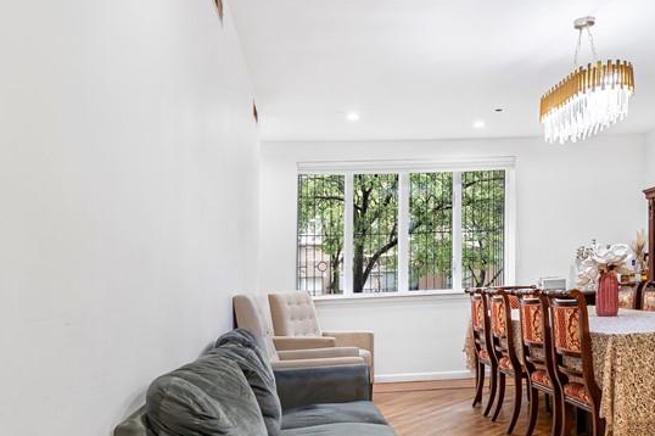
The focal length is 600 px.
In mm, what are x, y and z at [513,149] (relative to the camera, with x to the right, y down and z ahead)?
(2178, -790, 6770)

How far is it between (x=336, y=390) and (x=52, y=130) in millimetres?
2111

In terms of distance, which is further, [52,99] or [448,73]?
[448,73]

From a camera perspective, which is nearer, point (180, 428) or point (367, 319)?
point (180, 428)

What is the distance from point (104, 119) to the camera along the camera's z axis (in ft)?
4.78

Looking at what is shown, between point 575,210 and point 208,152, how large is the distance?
16.6ft

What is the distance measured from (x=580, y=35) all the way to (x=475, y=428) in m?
2.82

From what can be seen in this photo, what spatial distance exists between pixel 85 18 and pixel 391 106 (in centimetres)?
451

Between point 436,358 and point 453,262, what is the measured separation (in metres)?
1.12

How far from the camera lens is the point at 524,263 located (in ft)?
21.7

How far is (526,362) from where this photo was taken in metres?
3.67

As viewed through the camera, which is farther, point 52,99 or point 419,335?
point 419,335

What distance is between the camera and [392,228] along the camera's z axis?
6.95m

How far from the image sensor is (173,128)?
7.01 feet

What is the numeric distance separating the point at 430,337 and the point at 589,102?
3.91m

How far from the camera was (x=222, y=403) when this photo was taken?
1669mm

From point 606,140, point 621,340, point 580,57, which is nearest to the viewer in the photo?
point 621,340

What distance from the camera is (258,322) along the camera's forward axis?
3.50 m

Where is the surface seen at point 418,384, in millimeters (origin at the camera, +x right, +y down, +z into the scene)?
(992, 1784, 6247)

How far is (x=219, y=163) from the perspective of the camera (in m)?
3.18

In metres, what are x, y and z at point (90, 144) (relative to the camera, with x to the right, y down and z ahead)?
(-0.51, -0.16, 1.37)

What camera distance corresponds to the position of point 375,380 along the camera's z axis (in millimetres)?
6457

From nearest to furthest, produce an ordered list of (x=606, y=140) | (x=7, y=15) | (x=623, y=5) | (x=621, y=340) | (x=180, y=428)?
(x=7, y=15)
(x=180, y=428)
(x=621, y=340)
(x=623, y=5)
(x=606, y=140)
